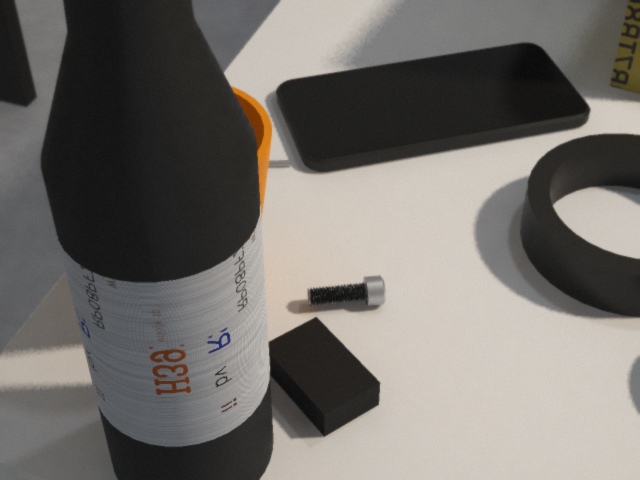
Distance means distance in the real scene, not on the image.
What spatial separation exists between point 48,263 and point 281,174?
123.6 cm

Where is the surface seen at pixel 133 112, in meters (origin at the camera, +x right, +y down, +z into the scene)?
(-0.046, -0.031, 0.253)

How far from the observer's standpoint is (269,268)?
17.63 inches

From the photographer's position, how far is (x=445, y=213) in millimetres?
474

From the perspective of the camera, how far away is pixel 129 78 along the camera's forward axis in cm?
24.9

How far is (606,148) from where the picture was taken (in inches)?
18.60

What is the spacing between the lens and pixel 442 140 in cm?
50.3

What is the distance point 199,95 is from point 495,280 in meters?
0.218

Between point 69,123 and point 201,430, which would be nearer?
point 69,123

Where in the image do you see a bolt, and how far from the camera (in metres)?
(351, 292), 0.425 metres

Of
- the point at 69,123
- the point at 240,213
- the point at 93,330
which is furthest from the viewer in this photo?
the point at 93,330

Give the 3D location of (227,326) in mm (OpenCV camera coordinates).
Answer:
(-27, 26, 303)

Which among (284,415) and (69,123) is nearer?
(69,123)

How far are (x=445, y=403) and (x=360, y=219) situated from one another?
0.362 feet

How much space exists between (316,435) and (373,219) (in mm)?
124

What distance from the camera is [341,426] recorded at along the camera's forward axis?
38.5 cm

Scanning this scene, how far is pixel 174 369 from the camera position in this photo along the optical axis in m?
0.305

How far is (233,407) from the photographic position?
32.9 cm
